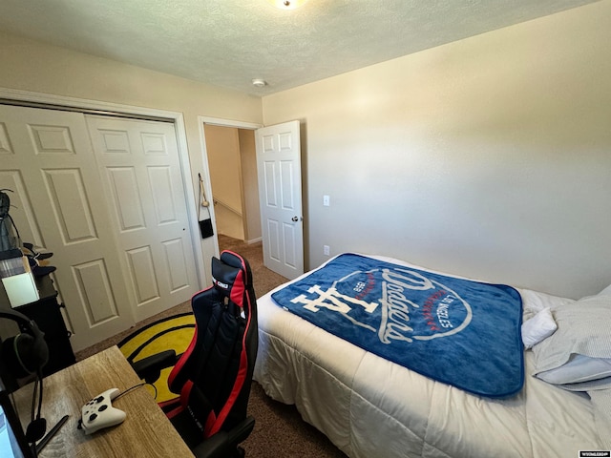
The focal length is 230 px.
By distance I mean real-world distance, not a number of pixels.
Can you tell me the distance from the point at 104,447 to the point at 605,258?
2746mm

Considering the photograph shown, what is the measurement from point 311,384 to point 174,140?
2512 millimetres

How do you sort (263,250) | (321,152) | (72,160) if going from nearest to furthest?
(72,160) < (321,152) < (263,250)

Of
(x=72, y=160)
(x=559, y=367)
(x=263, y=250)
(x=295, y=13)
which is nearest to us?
(x=559, y=367)

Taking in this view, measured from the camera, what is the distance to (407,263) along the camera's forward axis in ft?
7.26

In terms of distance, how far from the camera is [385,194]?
2.34 metres

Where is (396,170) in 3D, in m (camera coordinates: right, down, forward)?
(0.88, -0.57, 2.22)

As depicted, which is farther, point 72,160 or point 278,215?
point 278,215

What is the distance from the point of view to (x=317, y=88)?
8.39ft

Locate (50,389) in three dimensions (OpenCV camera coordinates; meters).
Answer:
(-0.92, 0.58, 0.83)

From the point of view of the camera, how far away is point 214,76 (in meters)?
2.29

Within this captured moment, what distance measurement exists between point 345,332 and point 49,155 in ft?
7.95

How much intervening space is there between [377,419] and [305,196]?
92.4 inches

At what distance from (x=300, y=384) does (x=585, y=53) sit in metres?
2.63

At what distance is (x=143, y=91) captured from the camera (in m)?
2.09

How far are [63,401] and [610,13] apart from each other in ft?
10.6

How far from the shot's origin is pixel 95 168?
1913 millimetres

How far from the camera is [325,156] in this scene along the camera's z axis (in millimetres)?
2678

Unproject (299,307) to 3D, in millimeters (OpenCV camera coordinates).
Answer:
(-41, 516, 1508)

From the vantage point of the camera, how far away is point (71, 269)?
73.8 inches

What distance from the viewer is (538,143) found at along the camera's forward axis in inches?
63.6

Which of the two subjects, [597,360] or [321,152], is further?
[321,152]
